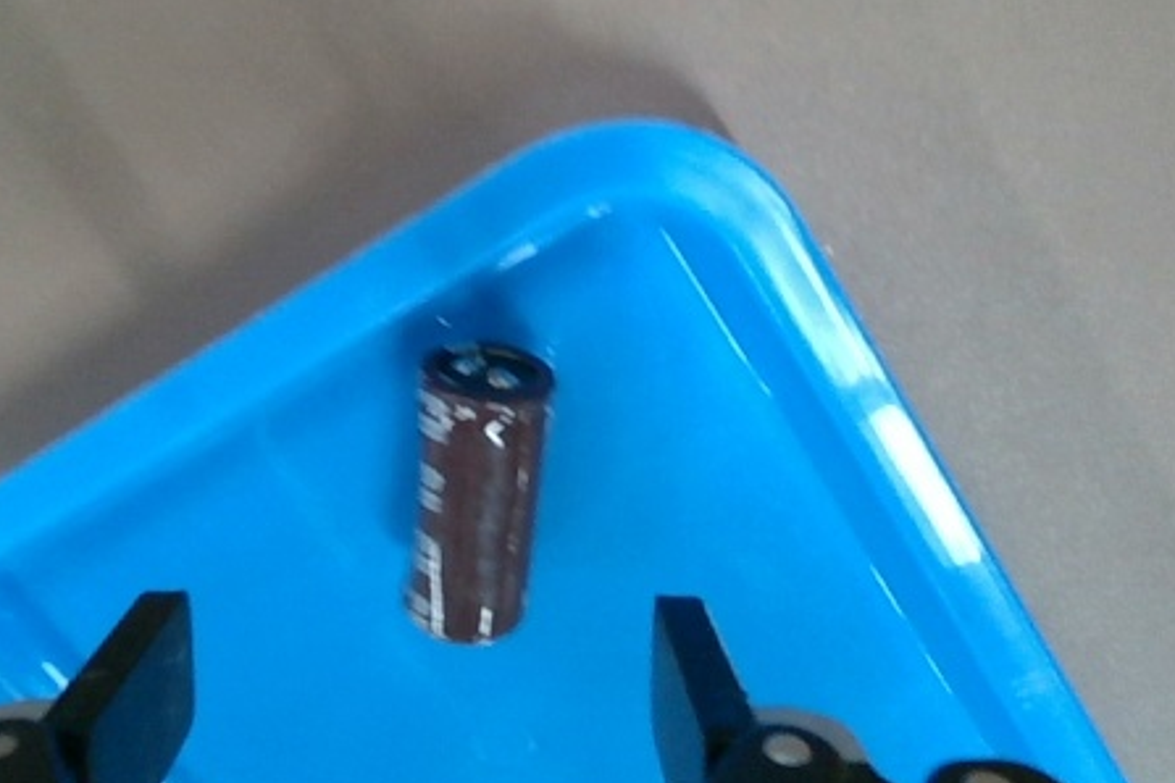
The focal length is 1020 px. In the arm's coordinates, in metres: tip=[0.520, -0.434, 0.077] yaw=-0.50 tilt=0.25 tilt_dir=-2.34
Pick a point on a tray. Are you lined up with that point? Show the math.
Tray: pixel (871, 432)
Going straight down, the gripper lands at: (450, 502)
Gap right in the picture ≈ 0.084 m
Gap up in the picture ≈ 0.019 m
Picture right, in the arm's axes = (cos(yaw), sin(yaw)) = (cos(-0.50), sin(-0.50)) = (0.878, -0.479)
Picture up, in the arm's axes = (-sin(yaw), cos(yaw)) = (0.479, 0.878)
Move = gap right · picture right + gap up · picture up = 0.084 · (0.878, -0.479) + 0.019 · (0.479, 0.878) = (0.083, -0.024) m
New position = tip + move = (0.520, -0.434) + (0.083, -0.024) = (0.603, -0.458) m
Length of the move = √(0.083² + (-0.024)²) = 0.086 m
Lined up (within 0.02 m)? 0.086 ≥ 0.02, so no
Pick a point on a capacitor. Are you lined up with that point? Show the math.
Capacitor: pixel (479, 492)
Going straight down, the gripper lands at: (450, 502)
Gap right in the picture ≈ 0.007 m
Gap up in the picture ≈ 0.002 m
Picture right, in the arm's axes = (cos(yaw), sin(yaw)) = (cos(-0.50), sin(-0.50)) = (0.878, -0.479)
Picture up, in the arm's axes = (-sin(yaw), cos(yaw)) = (0.479, 0.878)
Move = gap right · picture right + gap up · picture up = 0.007 · (0.878, -0.479) + 0.002 · (0.479, 0.878) = (0.007, -0.002) m
New position = tip + move = (0.520, -0.434) + (0.007, -0.002) = (0.527, -0.436) m
Length of the move = √(0.007² + (-0.002)²) = 0.007 m
Lined up (within 0.02 m)? 0.007 < 0.02, so yes
